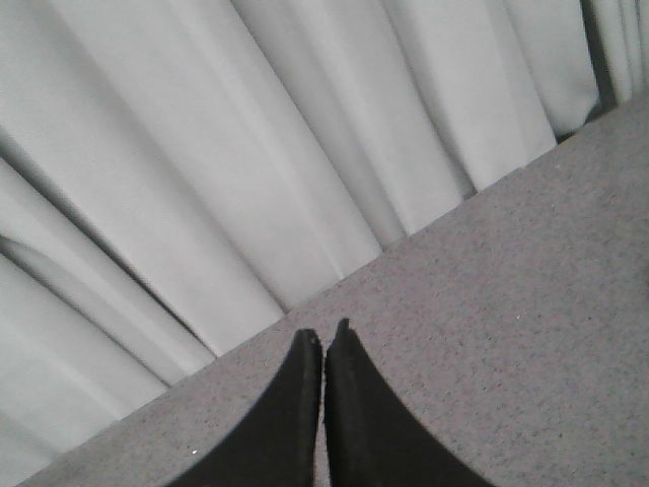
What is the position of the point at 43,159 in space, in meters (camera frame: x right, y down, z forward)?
(-0.268, -0.060, 0.480)

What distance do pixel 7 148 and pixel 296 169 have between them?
281 mm

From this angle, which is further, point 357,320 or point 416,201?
point 416,201

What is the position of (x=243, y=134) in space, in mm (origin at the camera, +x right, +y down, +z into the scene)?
(-89, -97, 548)

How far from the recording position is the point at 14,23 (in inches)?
17.32

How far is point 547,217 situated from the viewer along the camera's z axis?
23.87 inches

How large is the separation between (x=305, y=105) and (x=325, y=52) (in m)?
0.07

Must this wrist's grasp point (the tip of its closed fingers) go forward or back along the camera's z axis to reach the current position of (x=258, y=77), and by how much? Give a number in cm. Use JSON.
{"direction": "forward", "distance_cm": 38.9}

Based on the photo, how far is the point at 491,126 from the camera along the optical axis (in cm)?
63.9

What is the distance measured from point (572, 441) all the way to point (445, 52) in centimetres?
41.3

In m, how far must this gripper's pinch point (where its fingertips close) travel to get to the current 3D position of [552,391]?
0.41

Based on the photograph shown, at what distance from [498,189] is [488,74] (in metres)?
0.16

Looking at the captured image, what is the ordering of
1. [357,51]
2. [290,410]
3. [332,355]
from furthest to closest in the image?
1. [357,51]
2. [332,355]
3. [290,410]

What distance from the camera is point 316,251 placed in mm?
640

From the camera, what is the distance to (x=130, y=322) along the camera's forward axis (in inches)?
23.09

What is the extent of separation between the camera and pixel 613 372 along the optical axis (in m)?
0.45

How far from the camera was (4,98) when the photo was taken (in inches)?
17.76

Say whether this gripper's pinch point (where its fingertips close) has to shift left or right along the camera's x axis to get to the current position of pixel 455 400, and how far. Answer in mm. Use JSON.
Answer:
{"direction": "right", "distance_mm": 127}

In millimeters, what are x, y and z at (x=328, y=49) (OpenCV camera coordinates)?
(3, -181, 521)

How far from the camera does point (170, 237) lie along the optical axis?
21.82 inches

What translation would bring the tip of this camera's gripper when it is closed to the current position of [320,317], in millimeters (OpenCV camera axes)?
(-5, 87, 526)

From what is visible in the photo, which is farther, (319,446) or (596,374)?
(596,374)

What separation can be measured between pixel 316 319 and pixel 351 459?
0.58m

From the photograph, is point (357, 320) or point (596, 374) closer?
point (596, 374)

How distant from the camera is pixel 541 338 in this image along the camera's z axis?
1.633 ft

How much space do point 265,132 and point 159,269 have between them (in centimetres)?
19.6

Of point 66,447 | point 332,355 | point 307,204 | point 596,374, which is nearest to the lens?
point 332,355
